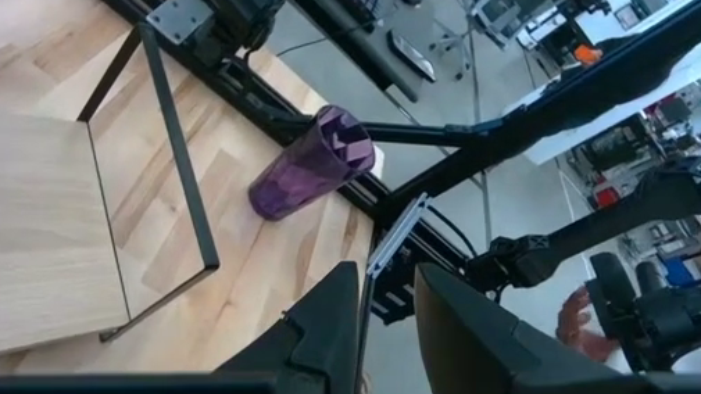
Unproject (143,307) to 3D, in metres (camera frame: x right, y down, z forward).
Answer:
(-0.196, 0.104, 0.420)

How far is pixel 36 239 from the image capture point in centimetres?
34.2

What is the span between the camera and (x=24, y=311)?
12.35 inches

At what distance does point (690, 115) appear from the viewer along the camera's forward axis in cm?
423.7

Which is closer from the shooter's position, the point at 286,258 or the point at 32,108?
the point at 32,108

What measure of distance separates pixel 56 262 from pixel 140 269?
3.79 inches

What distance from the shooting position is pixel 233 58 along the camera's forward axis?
0.628m

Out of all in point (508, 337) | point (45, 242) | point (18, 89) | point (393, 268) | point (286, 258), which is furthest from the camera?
point (393, 268)

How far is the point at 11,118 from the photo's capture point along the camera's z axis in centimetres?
37.1

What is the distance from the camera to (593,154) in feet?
16.559

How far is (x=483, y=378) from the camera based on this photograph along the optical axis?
0.207ft

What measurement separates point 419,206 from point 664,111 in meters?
4.752

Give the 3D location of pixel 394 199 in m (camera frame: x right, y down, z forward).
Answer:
(0.073, 0.004, 0.739)

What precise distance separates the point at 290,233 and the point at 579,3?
15.789 ft

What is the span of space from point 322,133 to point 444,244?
38.5 centimetres

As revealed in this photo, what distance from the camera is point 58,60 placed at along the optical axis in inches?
18.82

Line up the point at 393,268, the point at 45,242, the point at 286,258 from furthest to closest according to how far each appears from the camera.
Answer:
the point at 393,268 > the point at 286,258 > the point at 45,242

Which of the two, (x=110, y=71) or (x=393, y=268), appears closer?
(x=110, y=71)

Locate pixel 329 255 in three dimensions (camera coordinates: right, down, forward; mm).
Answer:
(-30, 83, 635)

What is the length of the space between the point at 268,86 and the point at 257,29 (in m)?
0.128

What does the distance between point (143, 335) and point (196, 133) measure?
26.1 cm

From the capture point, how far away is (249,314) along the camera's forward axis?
498 millimetres

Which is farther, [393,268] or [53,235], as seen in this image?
[393,268]
